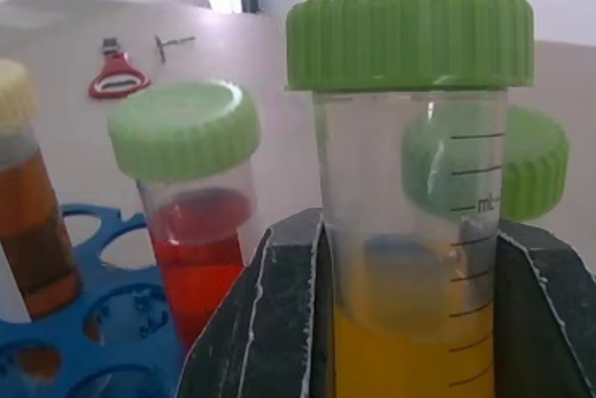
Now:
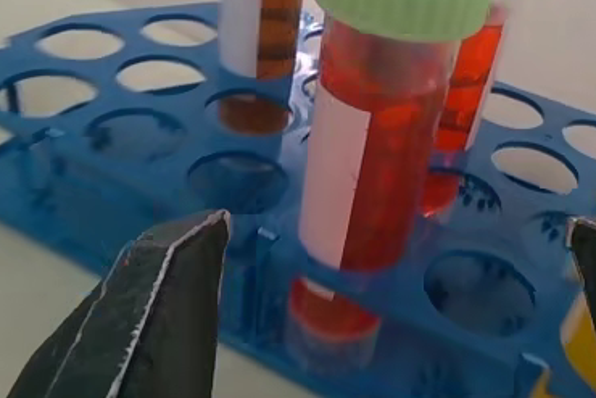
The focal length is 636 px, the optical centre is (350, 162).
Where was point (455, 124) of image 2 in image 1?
hidden
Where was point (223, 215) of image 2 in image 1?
on the gripper
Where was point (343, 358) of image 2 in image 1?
out of view
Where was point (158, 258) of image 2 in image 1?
on the gripper
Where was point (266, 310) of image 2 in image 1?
out of view
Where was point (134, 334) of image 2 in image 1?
on the gripper
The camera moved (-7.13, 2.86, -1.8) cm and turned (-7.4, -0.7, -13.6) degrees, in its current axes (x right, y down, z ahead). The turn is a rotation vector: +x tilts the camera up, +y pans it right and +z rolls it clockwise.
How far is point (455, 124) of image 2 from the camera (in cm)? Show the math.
Match in image 1: hidden, so can't triangulate
Estimated depth ≈ 20.2 cm
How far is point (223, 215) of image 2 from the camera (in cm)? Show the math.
Match in image 1: it moves with the camera, so can't triangulate
Estimated depth ≈ 10.4 cm
